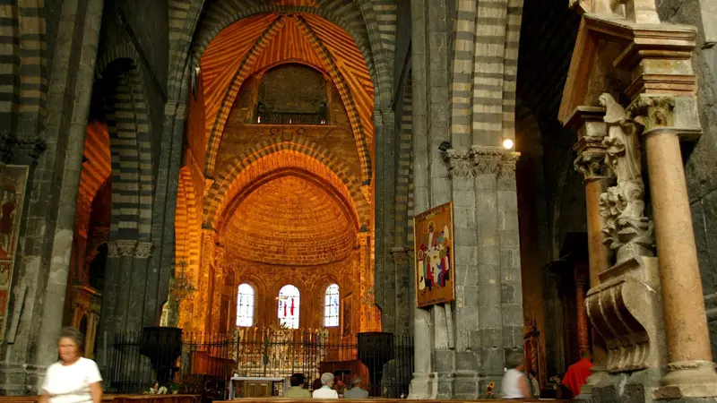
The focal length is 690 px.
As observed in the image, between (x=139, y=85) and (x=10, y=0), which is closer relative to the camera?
(x=10, y=0)

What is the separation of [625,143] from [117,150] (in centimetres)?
1487

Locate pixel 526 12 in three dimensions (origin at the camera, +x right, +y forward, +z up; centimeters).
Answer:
(376, 1550, 423)

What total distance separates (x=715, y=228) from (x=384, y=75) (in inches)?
637

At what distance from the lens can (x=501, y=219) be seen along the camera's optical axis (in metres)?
11.9

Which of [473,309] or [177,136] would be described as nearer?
[473,309]

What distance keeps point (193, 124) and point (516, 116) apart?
10490mm

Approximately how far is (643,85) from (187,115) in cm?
1694

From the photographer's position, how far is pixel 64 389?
432 cm

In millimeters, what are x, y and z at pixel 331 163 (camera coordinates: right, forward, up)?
(-1148, 29062, 1599)

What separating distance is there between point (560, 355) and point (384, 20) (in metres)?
10.6

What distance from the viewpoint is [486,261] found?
1149 cm

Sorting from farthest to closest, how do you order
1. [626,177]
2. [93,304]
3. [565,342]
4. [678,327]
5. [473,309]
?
[93,304]
[565,342]
[473,309]
[626,177]
[678,327]

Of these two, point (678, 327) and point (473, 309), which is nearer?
point (678, 327)

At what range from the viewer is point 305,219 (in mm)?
33125

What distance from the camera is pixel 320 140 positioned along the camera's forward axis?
96.9 feet

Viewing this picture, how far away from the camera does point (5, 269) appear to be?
417 inches

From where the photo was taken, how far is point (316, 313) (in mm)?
33000

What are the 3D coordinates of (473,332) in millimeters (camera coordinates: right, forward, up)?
(1843, 11078, -2102)

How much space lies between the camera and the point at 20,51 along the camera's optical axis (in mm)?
11609

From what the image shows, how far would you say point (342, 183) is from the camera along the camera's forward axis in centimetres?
2903

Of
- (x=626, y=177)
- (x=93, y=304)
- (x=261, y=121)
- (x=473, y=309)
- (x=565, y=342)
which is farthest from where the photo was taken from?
(x=261, y=121)

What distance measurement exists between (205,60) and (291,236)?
35.1 feet
